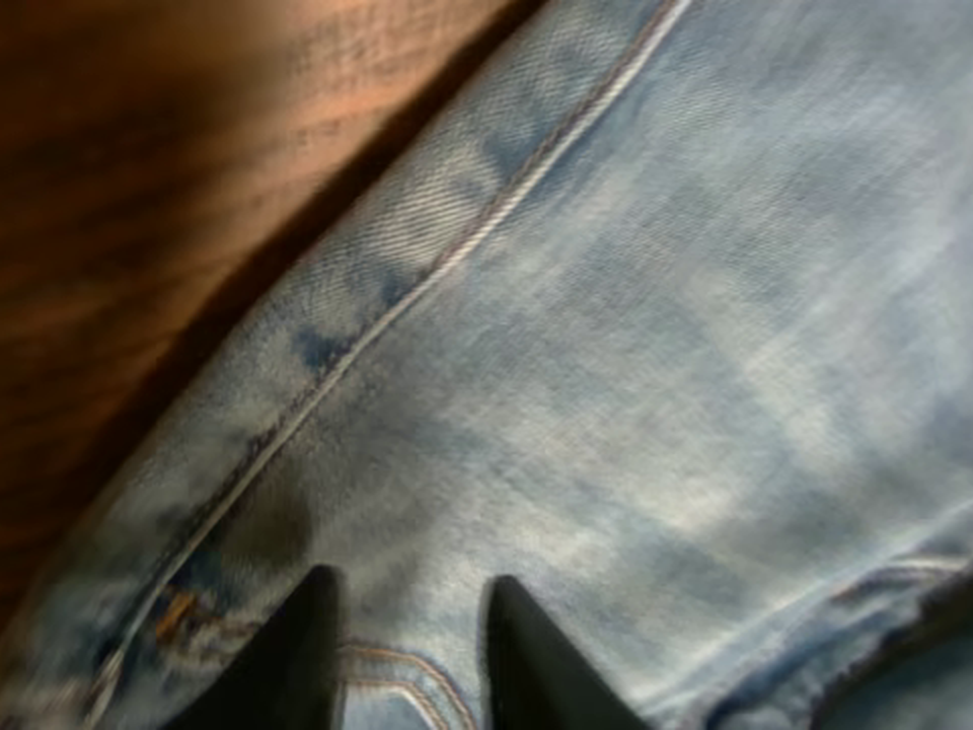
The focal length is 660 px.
Operator: Give me the depth of the denim at (647, 372). Answer in a sentence.
Robot: The camera is 12.0 centimeters from the denim at (647, 372).
Operator: Shift the hand to face the denim at (647, 372): how much over and up or down? Reply in plain English.
Robot: 4.3 centimeters to the right and 1.8 centimeters up to line up with the denim at (647, 372).
